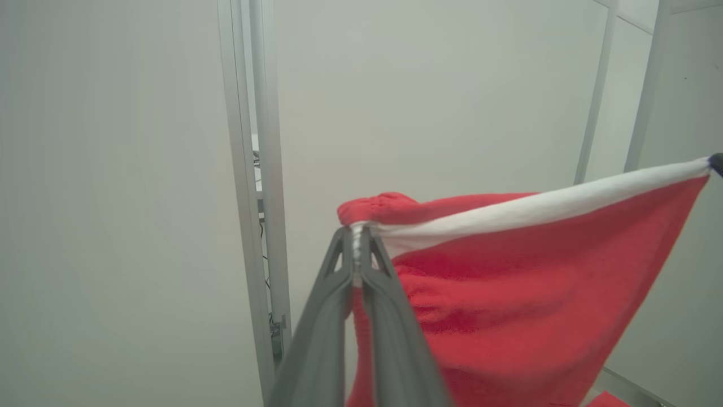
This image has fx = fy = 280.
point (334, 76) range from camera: 0.449 meters
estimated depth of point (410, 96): 0.513 meters
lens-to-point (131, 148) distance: 0.368 meters
